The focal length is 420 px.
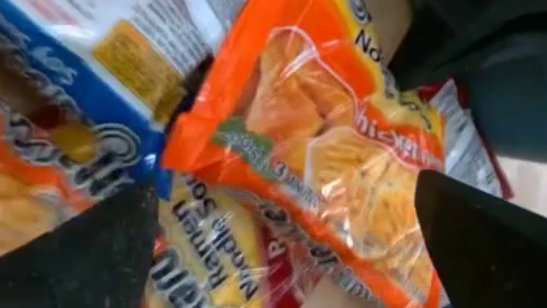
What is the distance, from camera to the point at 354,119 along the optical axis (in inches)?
5.94

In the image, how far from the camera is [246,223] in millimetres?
163

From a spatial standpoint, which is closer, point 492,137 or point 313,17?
point 313,17

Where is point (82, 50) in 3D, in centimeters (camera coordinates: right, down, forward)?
(-5.0, -2.7, 10.6)

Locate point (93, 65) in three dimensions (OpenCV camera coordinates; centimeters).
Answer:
(-4.8, -2.3, 10.7)

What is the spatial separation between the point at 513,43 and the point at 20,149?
0.188 meters

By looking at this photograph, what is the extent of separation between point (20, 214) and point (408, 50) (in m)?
0.167

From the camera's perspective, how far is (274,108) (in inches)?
5.07

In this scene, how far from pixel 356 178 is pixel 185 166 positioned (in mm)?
66

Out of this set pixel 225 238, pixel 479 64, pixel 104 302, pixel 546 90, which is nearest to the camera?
pixel 104 302

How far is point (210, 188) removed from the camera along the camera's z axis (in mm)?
152

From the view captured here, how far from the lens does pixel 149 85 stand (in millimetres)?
114

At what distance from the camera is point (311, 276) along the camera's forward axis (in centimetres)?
19.2

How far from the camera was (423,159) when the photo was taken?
18.0 centimetres

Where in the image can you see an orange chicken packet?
(323, 174)

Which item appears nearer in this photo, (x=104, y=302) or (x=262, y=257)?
(x=104, y=302)

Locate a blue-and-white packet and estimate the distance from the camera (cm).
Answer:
(70,13), 10.4 cm

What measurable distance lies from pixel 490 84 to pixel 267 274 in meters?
0.178

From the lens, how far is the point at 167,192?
0.438ft
